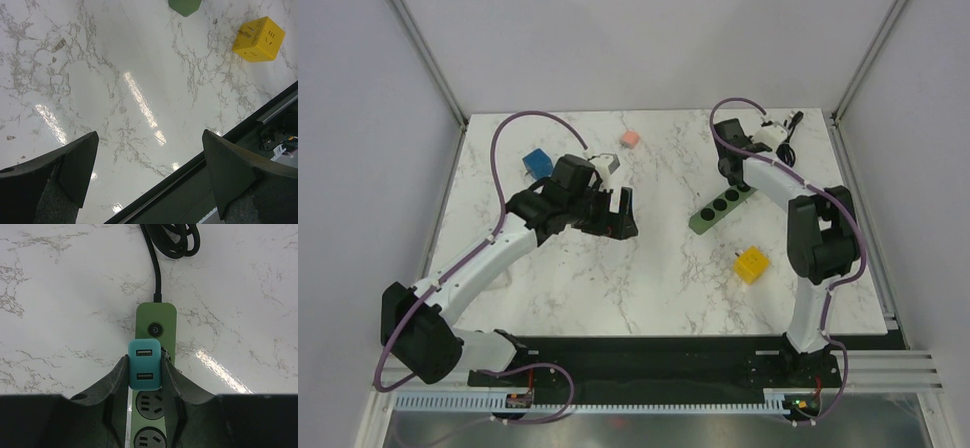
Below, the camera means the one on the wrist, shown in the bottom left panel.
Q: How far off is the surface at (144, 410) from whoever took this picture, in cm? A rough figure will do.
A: 20 centimetres
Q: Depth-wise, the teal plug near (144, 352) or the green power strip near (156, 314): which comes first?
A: the teal plug
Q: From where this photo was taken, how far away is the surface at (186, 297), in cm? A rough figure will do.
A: 23 centimetres
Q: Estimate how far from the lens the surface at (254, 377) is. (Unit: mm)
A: 217 millimetres
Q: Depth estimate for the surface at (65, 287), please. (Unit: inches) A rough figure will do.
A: 10 inches
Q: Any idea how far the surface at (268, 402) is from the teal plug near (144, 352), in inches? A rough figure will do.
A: 4 inches
